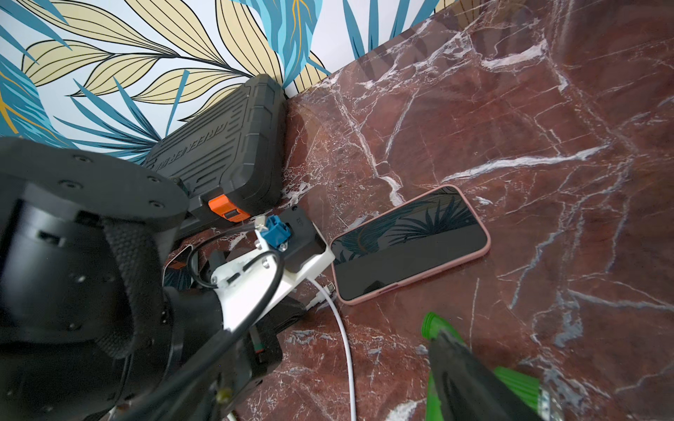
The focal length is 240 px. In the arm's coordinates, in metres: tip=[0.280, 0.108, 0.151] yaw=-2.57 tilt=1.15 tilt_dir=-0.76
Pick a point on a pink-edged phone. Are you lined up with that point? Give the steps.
Pink-edged phone: pixel (429, 235)
Going straight down, the gripper lands at: (412, 368)
Offset right in the picture ≈ 0.038 m
Offset up in the picture ≈ 0.100 m
Picture right, in the arm's axes = (cos(yaw), sin(yaw)) = (cos(-2.57), sin(-2.57)) = (-0.841, -0.541)
Picture up, in the arm's axes = (-sin(yaw), cos(yaw)) = (0.541, -0.841)
Move = offset right × picture right + offset up × picture up = 0.038 × (-0.841, -0.541) + 0.100 × (0.541, -0.841) = (0.022, -0.105) m
New position = tip + move = (0.280, 0.108) + (0.022, -0.105) = (0.302, 0.003) m
Length of the move = √(0.022² + (-0.105)²) = 0.107 m
Lined up (within 0.02 m)? 0.107 ≥ 0.02, so no
